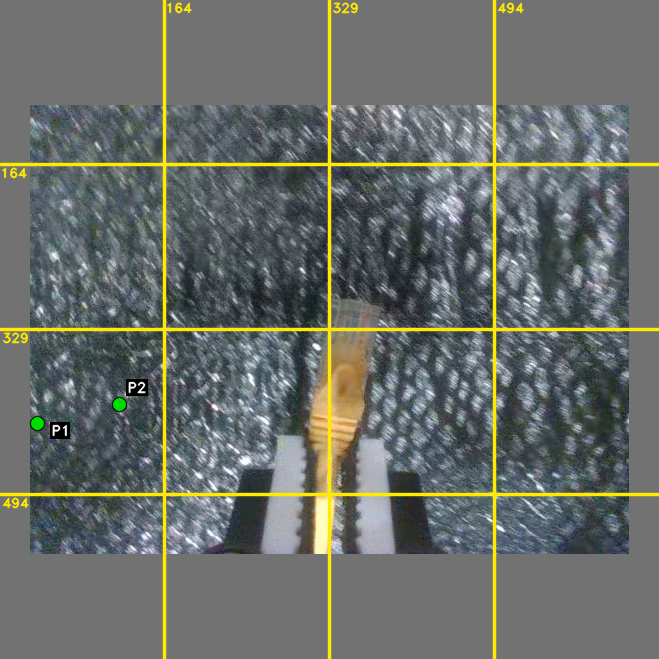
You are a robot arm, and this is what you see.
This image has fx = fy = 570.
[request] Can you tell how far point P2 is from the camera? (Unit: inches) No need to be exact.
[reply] 9 inches
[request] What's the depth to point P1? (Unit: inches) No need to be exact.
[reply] 8 inches
